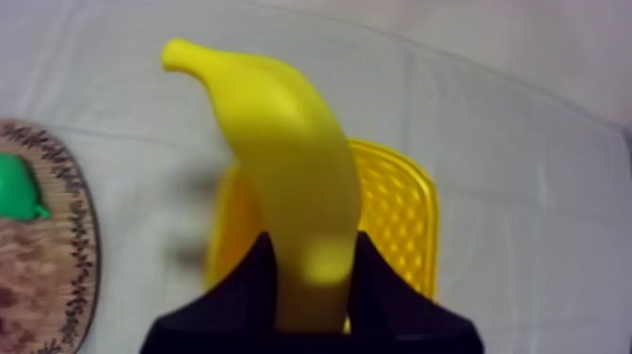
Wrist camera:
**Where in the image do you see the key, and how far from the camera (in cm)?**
Key not found

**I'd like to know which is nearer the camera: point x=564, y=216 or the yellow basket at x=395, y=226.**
yellow basket at x=395, y=226

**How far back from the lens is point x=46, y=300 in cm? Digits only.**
28.1

